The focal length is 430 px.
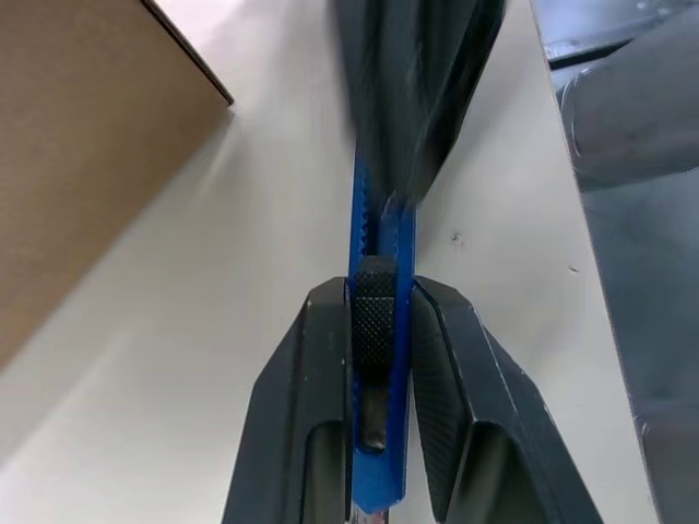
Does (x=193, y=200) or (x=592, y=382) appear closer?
(x=592, y=382)

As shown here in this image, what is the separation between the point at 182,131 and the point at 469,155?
0.299 ft

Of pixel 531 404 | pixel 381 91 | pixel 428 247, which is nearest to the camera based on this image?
pixel 531 404

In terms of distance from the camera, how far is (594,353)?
10.2 centimetres

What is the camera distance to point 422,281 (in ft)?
0.308

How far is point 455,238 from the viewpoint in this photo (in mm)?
116

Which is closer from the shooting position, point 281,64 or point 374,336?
point 374,336

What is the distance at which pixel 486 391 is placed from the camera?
0.062 meters

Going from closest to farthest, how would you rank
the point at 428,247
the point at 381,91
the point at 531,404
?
the point at 531,404 < the point at 381,91 < the point at 428,247

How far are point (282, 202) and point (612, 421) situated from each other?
10.5cm

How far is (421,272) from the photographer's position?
0.384 ft

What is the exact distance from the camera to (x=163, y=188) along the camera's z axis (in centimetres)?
15.0

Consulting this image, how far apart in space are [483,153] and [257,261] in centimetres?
7.3

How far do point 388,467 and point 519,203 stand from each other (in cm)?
7.4

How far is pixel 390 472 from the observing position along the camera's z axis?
3.45 inches

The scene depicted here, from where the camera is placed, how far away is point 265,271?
0.427 ft

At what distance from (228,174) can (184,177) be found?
1.8 centimetres

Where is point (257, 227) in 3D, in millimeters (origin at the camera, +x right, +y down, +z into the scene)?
(-29, -11, 135)

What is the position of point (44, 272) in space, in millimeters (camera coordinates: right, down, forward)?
(-97, 3, 135)

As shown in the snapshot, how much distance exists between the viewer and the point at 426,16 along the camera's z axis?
77 mm

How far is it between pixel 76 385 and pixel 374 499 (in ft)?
0.366

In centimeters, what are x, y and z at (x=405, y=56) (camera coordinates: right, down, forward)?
(1.0, -3.9, 8.0)
